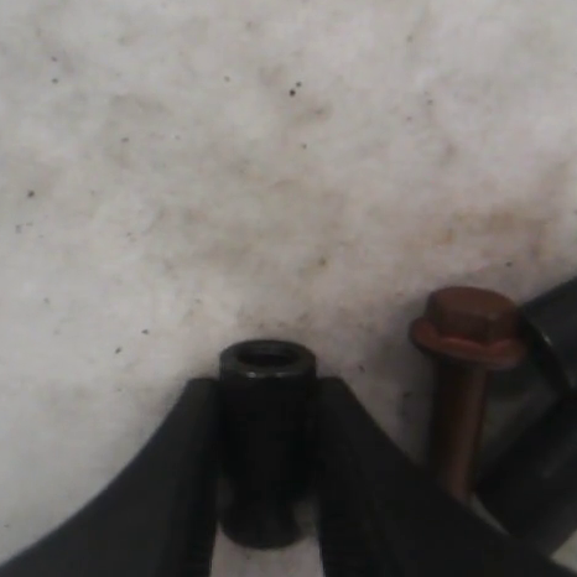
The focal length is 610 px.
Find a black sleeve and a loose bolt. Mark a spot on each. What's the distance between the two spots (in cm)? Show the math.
Black sleeve: at (266, 445), depth ≈ 10.5 cm
Loose bolt: at (467, 370), depth ≈ 10.7 cm
Difference in the image plane ≈ 3.7 cm
Depth difference = 10.7 - 10.5 = 0.2 cm
Total distance = √(difference in the image plane² + depth difference²) = √(3.7² + 0.2²) = 3.7 cm
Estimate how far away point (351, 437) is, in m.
0.09
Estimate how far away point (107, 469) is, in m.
0.12
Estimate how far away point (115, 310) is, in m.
0.12
